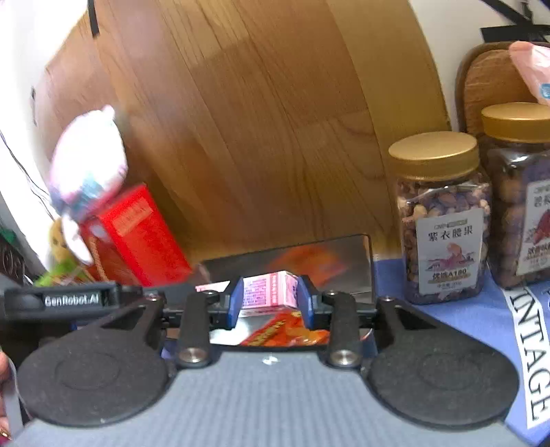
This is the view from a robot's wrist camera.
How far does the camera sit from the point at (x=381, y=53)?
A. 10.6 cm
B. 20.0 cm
B
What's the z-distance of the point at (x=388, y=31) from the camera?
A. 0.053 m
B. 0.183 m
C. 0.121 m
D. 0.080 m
B
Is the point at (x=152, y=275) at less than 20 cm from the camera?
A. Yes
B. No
B
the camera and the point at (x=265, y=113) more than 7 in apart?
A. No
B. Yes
B
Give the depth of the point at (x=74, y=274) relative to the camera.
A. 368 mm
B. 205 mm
A
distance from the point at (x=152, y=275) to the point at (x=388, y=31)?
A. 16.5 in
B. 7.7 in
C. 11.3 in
A
